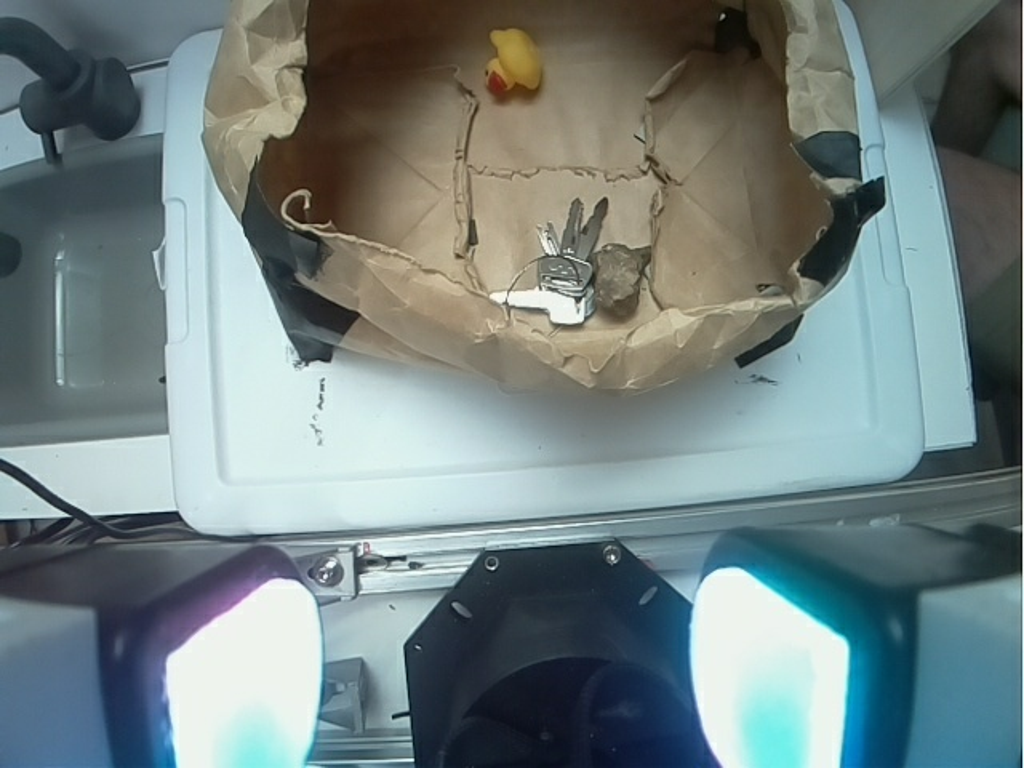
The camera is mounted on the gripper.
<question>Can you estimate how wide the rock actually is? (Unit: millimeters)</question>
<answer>22</answer>
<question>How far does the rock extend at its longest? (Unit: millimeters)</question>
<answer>38</answer>
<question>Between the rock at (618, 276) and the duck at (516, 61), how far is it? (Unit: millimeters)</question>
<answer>128</answer>
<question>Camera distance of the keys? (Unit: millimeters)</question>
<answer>280</answer>
